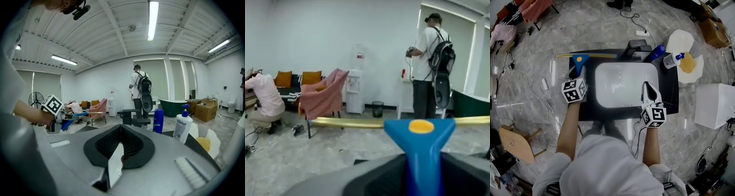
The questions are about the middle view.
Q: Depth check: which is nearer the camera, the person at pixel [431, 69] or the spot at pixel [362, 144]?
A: the person at pixel [431, 69]
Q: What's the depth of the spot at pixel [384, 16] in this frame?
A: about 215 cm
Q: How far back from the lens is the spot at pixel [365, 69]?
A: about 251 cm
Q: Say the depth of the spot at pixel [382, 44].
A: about 230 cm
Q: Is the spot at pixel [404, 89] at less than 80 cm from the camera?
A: nope
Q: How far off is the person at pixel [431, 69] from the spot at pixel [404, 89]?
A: about 77 cm
